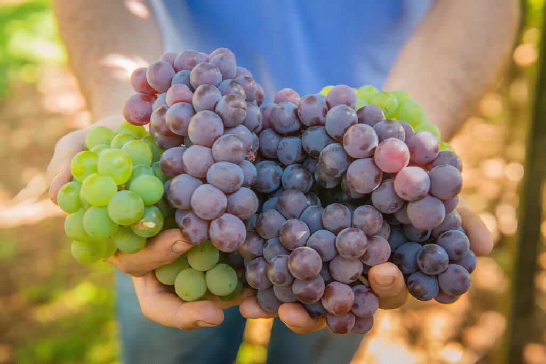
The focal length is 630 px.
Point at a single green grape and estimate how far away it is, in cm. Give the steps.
Pixel: (98, 188)
Edge pixels: (81, 193), (115, 184)
Apparent span = √((115 - 81)² + (193 - 184)²) = 35 px
Real span ≈ 2.2 cm
Depth = focal length · real span / apparent span = 630 · 2.2 / 35 = 39.6 cm
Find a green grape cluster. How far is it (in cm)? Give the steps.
Pixel: (114, 193)
Edge pixels: (96, 260), (132, 126)
Apparent span = √((132 - 96)² + (260 - 126)²) = 139 px
Real span ≈ 9.1 cm
Depth = focal length · real span / apparent span = 630 · 9.1 / 139 = 41.2 cm
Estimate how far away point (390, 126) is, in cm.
40.9
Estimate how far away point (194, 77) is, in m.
0.416
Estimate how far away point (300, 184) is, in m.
0.428
